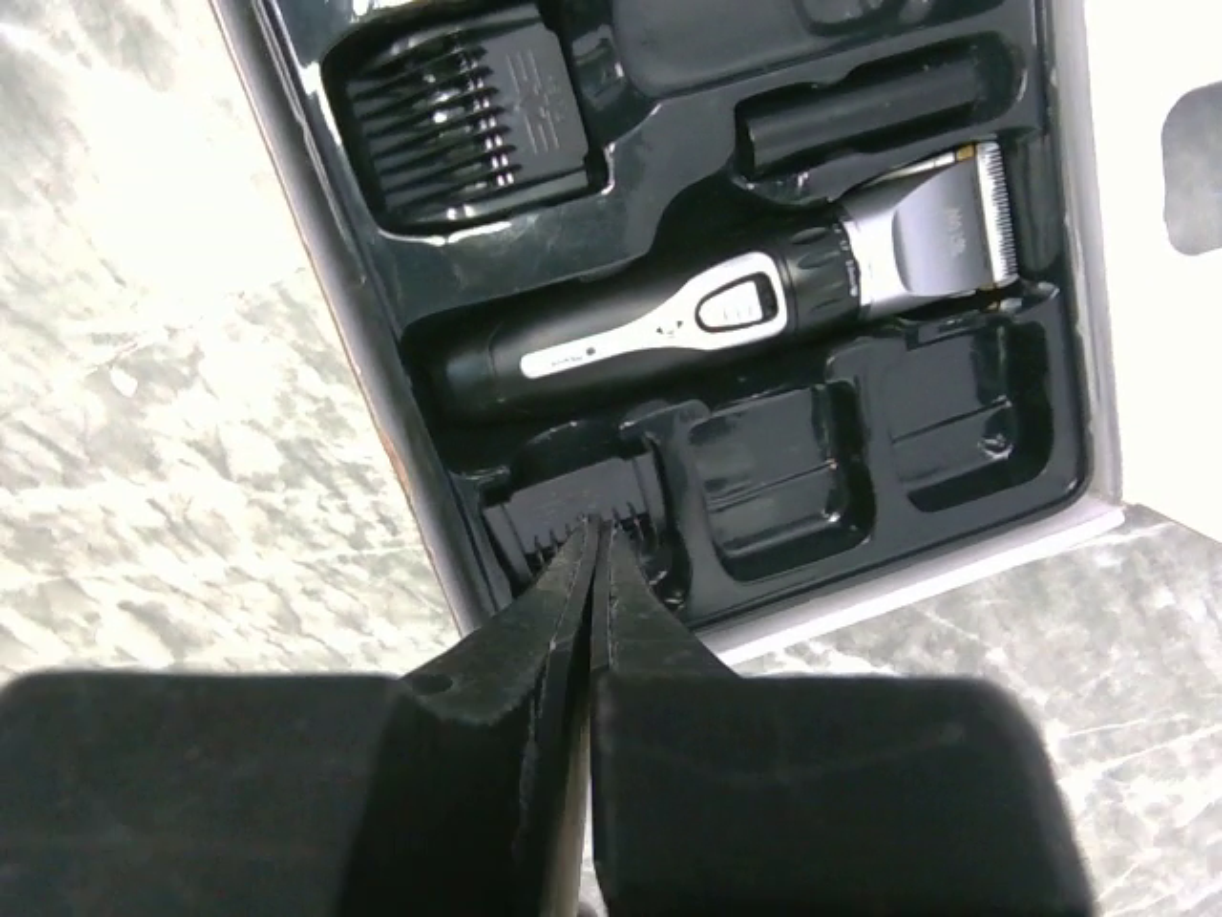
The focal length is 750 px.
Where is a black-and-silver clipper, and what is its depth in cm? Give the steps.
Pixel: (919, 237)
Endpoints: (438, 370), (1010, 209)
Apparent span = sqrt((1010 - 438)**2 + (370 - 209)**2) = 594 px
Real span ~ 17.6 cm
Distance from the camera = focal length * real span / apparent span = 750 * 17.6 / 594 = 22.2 cm
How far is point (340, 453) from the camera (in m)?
0.253
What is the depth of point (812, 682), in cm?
3.4
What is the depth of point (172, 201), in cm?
22.5
